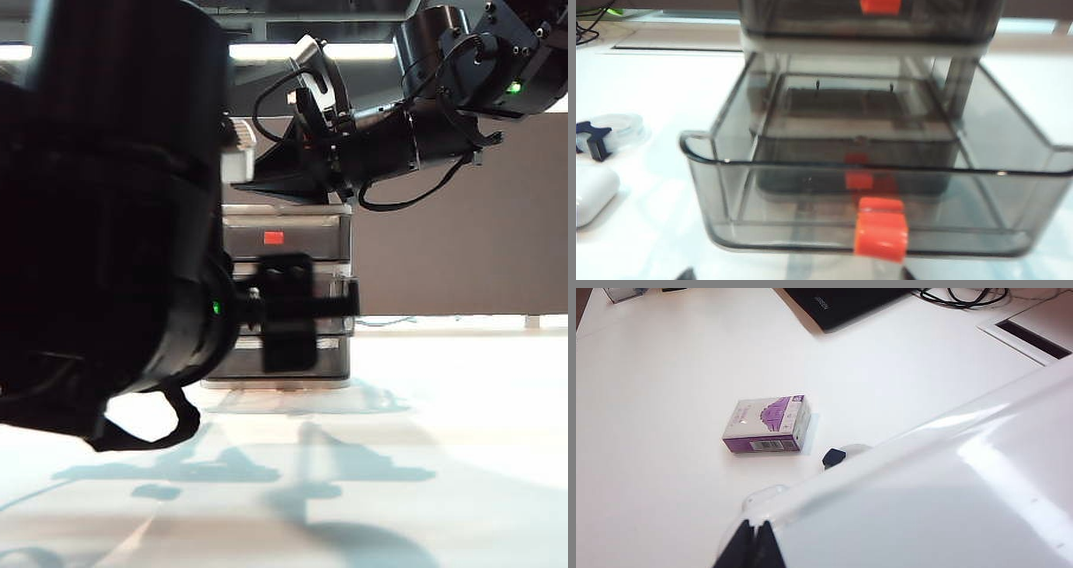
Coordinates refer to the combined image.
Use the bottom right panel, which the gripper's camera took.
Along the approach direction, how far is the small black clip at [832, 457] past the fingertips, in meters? 0.196 meters
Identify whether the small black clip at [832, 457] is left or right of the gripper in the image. Right
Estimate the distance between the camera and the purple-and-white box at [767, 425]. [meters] 0.382 meters
